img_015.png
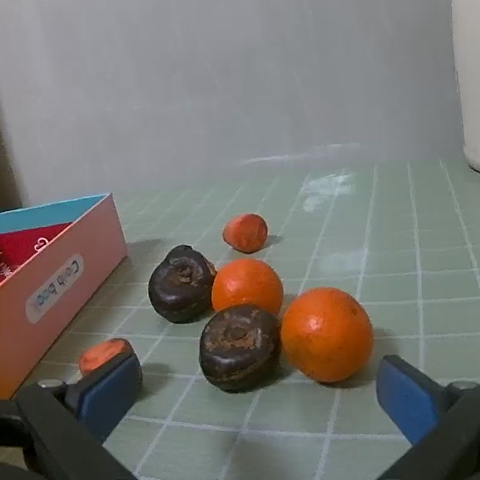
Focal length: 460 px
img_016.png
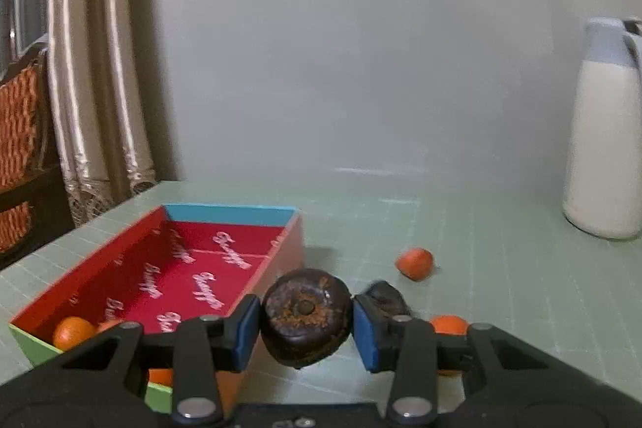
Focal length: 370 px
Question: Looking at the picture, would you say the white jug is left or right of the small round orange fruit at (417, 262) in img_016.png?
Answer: Right

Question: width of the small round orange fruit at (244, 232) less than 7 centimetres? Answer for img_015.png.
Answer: Yes

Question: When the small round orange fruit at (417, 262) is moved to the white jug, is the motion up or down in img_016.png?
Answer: Up

